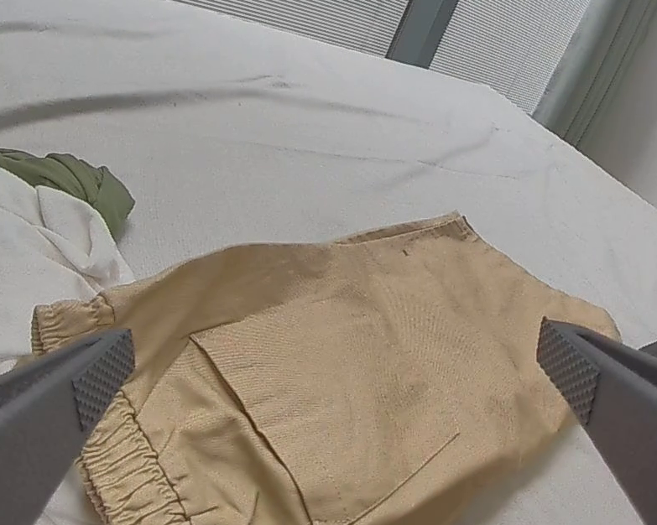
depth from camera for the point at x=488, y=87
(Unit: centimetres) 149.2 centimetres.
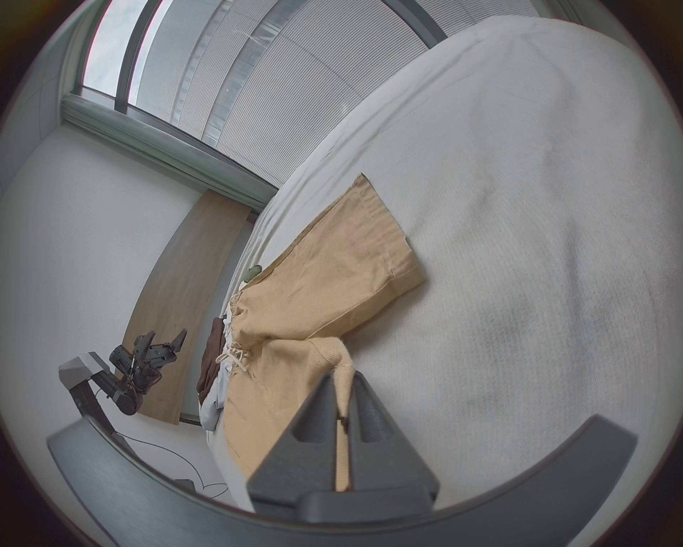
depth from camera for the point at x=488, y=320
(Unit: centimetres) 8.9 centimetres.
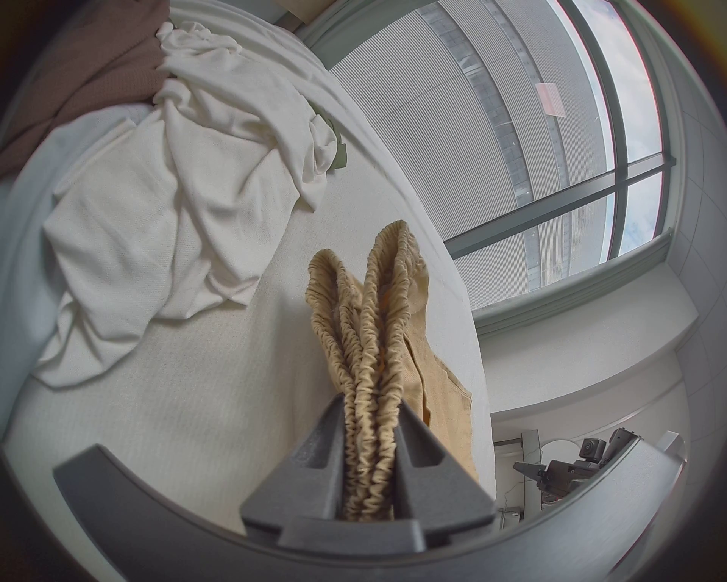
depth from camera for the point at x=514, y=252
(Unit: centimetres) 123.1 centimetres.
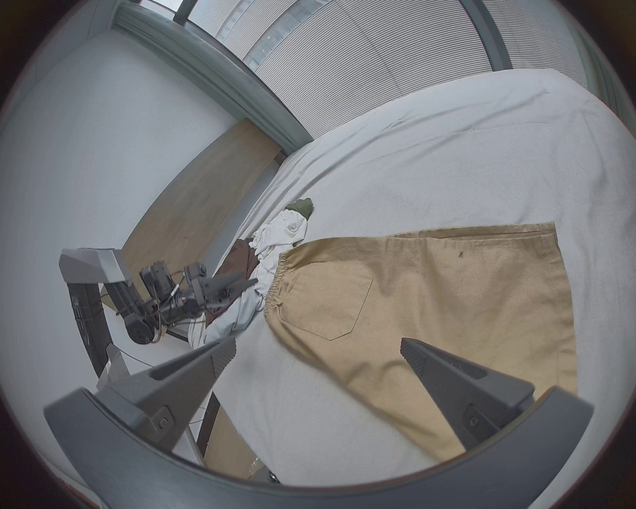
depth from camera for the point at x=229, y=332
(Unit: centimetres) 43.7 centimetres.
